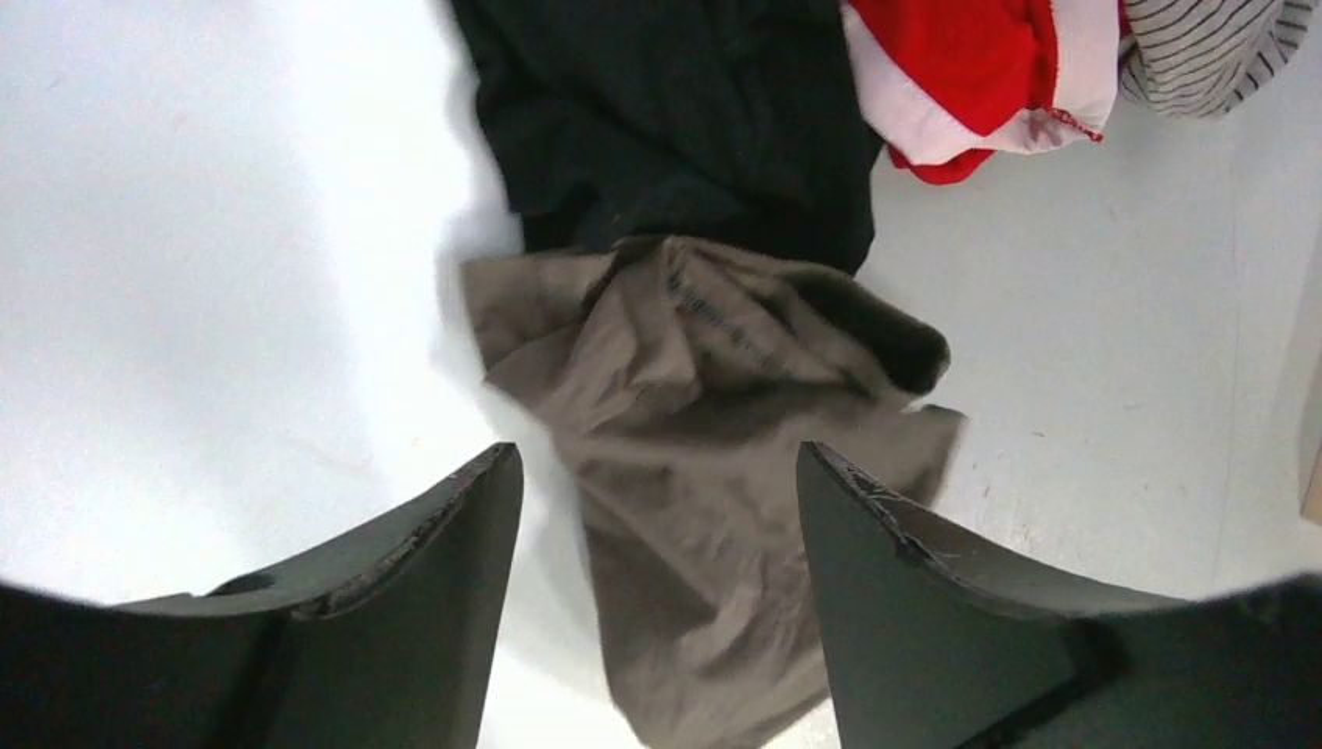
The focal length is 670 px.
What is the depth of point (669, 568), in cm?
24.9
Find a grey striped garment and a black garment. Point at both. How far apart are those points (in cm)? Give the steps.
Grey striped garment: at (1213, 46), depth ≈ 22.3 cm
Black garment: at (672, 124), depth ≈ 21.5 cm
Gap in the image plane ≈ 18.4 cm
Depth gap = 22.3 - 21.5 = 0.8 cm
Straight-line distance = sqrt(gap in the image plane^2 + depth gap^2) = sqrt(18.4^2 + 0.8^2) = 18.4 cm
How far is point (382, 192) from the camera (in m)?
0.23
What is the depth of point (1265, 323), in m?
0.34
